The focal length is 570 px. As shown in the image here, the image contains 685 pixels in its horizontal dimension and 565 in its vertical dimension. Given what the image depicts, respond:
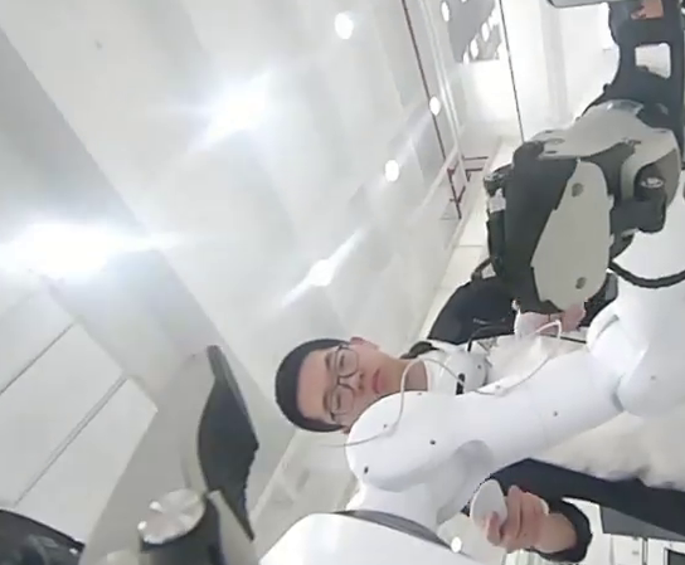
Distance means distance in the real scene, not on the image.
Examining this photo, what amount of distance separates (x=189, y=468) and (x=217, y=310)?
192.10 inches

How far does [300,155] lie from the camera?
552.0cm

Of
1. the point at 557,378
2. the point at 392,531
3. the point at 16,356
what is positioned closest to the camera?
the point at 392,531

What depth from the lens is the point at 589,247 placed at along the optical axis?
0.206 m

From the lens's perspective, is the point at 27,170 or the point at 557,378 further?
the point at 27,170

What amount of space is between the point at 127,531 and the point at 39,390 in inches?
179.39

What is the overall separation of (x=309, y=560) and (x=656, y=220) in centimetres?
38.5

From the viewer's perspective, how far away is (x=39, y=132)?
426.3 cm

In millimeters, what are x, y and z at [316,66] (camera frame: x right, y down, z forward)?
(-148, -2043, 5692)

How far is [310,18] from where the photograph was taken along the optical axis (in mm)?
5654

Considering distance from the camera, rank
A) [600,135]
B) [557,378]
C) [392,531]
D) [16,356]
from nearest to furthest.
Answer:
[600,135] → [392,531] → [557,378] → [16,356]

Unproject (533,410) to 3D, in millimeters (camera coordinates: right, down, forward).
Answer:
(205, 137, 564)

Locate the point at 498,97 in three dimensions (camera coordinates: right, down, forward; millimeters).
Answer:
(1998, -2324, 6900)

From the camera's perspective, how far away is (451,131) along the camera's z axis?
7060 mm

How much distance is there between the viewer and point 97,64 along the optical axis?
4431mm

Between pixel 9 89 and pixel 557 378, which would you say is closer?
pixel 557 378

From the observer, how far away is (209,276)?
4864 mm

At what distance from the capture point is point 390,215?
6311mm

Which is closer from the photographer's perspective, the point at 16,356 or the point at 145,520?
the point at 145,520

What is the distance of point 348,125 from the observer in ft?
19.424

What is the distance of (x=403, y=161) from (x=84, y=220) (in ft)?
10.798

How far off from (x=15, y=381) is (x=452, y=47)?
5574 mm

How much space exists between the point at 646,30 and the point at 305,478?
5383 millimetres
